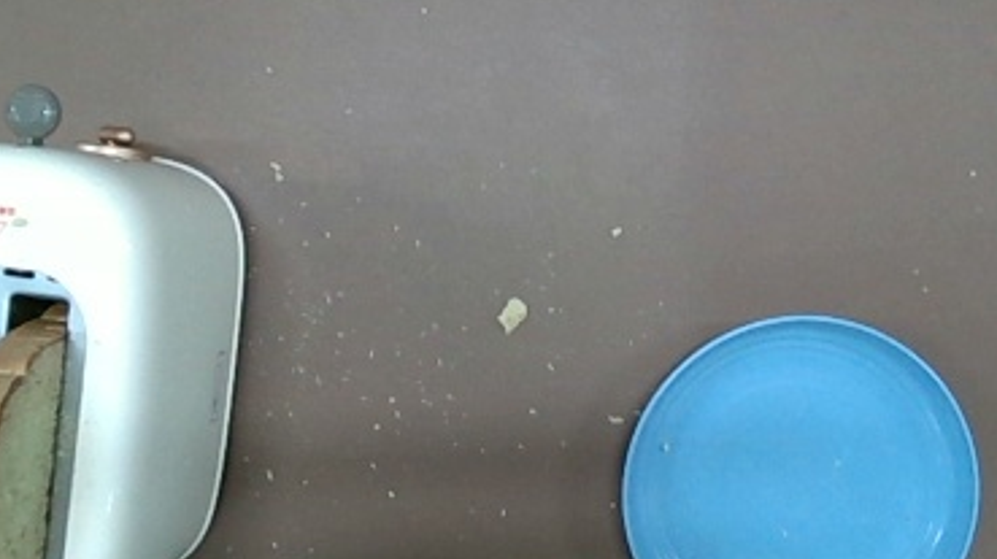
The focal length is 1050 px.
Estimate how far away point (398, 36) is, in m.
0.593
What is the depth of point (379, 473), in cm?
60.1
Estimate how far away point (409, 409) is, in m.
0.600
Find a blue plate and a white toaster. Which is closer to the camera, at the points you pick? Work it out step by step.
Blue plate: at (798, 482), depth ≈ 59.7 cm
White toaster: at (109, 228), depth ≈ 43.8 cm
Compare the depths: 43.8 < 59.7
Closer: white toaster
